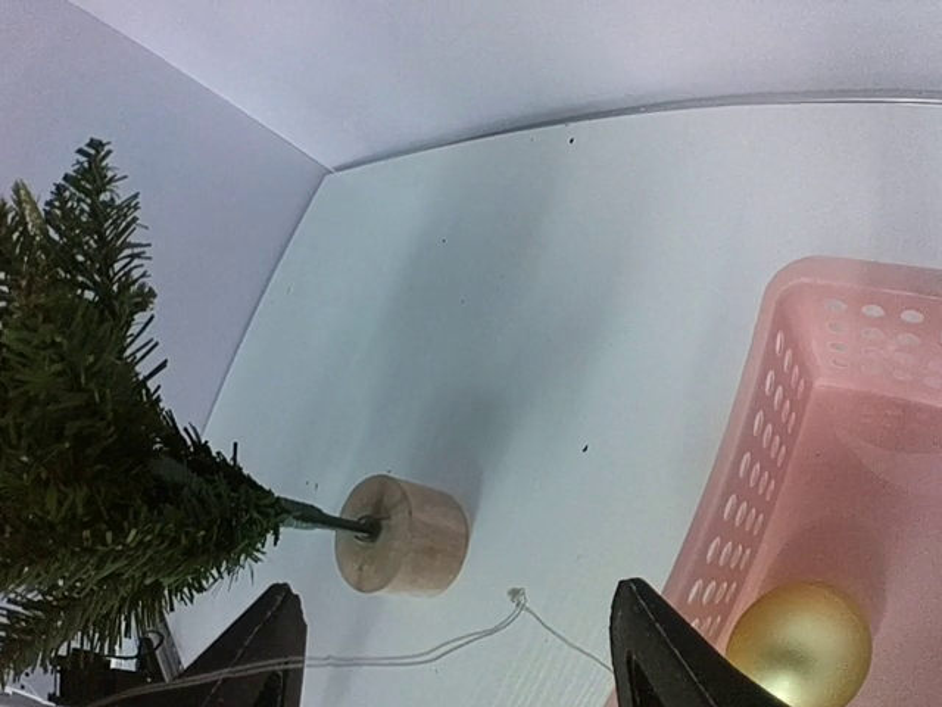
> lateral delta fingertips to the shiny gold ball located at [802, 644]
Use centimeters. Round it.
right 12
